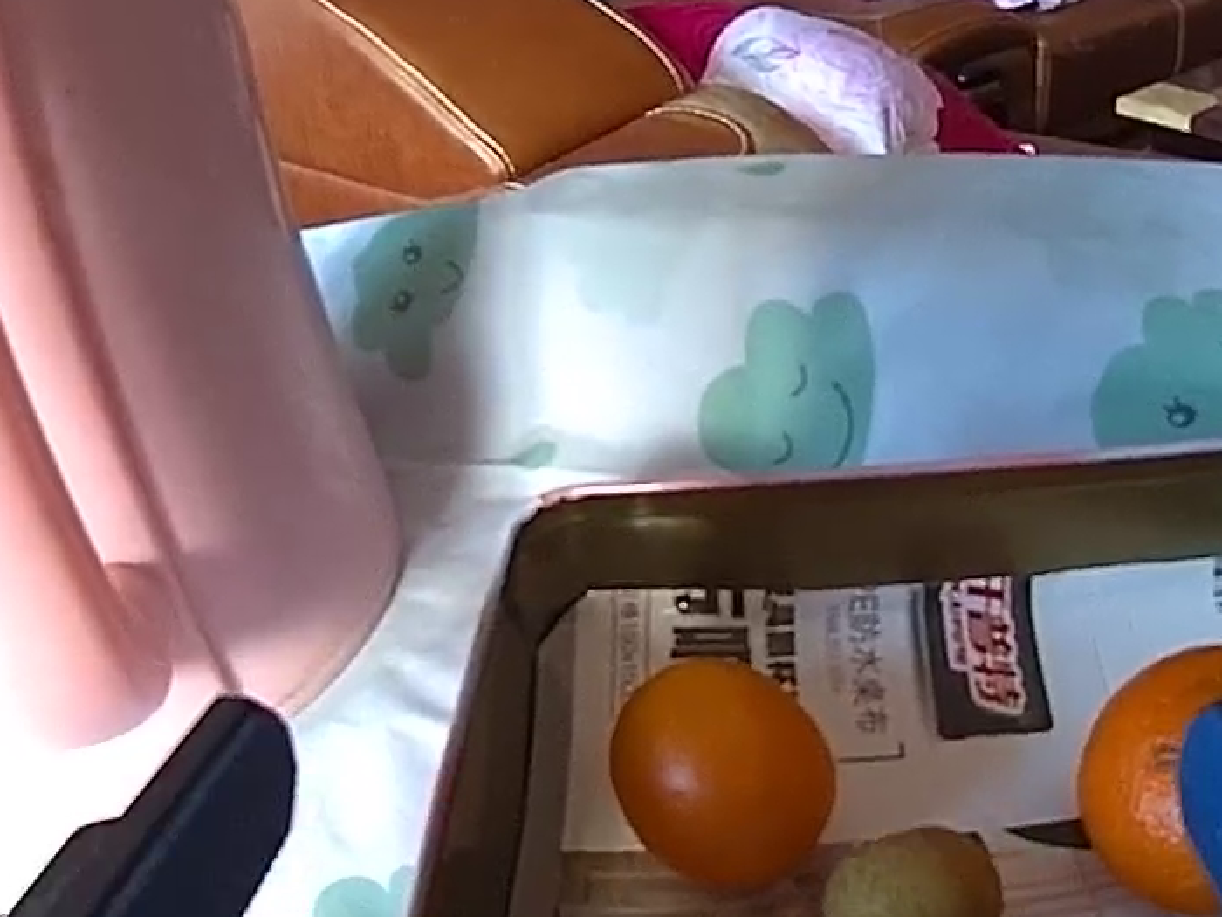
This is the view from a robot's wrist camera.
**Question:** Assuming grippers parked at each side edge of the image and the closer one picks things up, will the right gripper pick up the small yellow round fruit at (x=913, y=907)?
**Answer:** yes

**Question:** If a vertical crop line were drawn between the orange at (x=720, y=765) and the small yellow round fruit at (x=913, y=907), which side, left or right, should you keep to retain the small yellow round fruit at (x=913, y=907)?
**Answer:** right

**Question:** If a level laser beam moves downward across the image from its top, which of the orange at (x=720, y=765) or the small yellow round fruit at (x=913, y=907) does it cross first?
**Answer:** the orange

